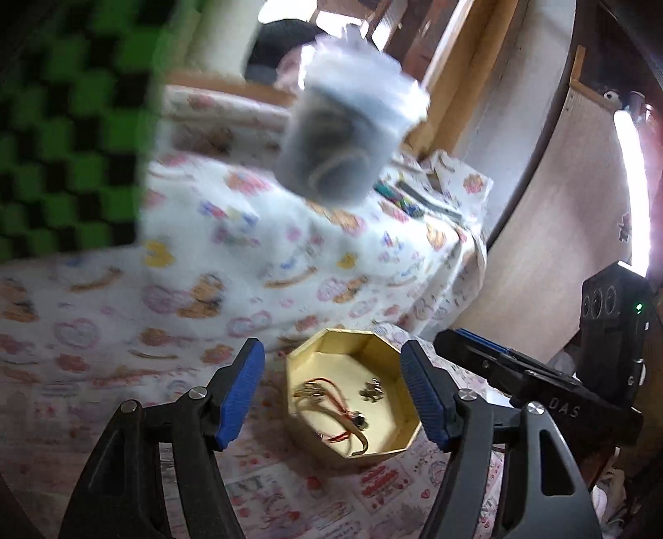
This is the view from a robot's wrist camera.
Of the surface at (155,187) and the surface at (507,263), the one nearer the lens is the surface at (155,187).
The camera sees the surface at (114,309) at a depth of 11 centimeters.
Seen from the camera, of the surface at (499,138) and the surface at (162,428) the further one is the surface at (499,138).
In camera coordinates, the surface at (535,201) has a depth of 27 centimeters.
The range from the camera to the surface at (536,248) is 28 centimeters.
